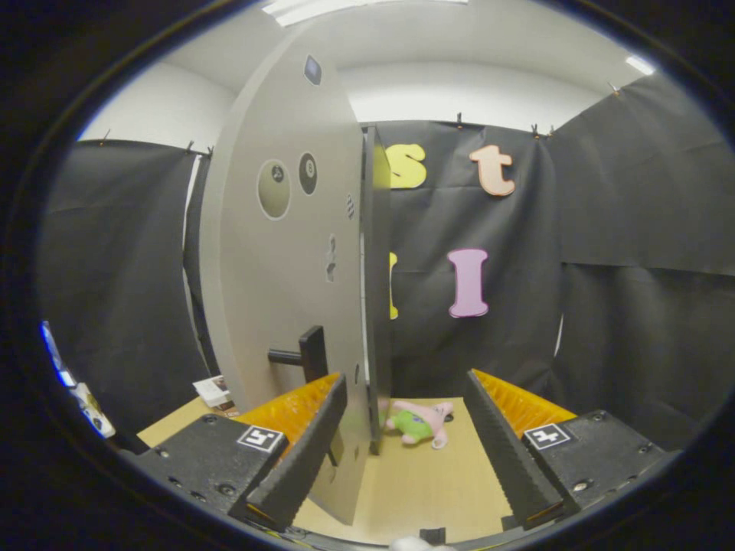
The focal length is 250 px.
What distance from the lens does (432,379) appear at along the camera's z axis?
984mm

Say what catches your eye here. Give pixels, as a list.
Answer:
- cabinet door [285,252]

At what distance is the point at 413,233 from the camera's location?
0.942 metres

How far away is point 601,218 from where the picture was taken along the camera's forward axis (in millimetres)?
524

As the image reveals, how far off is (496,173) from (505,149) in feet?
0.516

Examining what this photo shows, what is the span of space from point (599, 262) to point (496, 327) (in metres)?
0.526

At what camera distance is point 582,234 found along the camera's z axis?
64.2 cm

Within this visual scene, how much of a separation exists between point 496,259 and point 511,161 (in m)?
0.505

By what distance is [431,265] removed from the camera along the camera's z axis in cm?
94.0

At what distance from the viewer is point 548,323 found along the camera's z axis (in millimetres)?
826

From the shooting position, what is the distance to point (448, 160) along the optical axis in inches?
34.76

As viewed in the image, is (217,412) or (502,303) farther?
(502,303)

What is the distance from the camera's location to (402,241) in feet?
3.126

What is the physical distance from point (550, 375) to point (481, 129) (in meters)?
1.345

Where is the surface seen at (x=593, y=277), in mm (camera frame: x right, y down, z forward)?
(820, 4, 615)

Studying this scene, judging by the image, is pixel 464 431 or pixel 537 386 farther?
pixel 537 386

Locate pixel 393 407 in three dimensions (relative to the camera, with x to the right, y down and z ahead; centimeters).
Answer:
(7.3, 52.2, 73.3)
